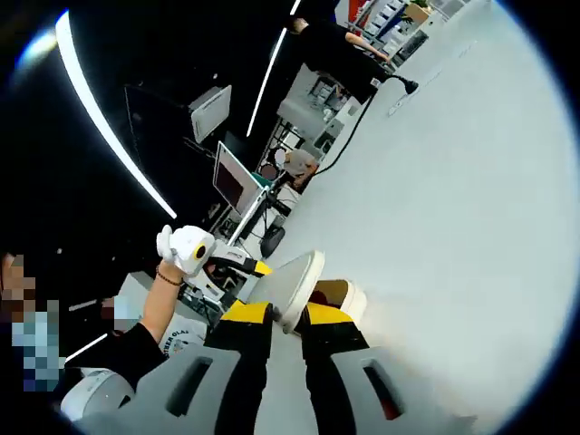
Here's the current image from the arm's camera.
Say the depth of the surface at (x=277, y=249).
Roughly 1.9 feet.

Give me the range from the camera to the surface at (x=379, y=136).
Its depth is about 1.3 feet.

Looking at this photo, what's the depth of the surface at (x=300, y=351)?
0.6 feet.

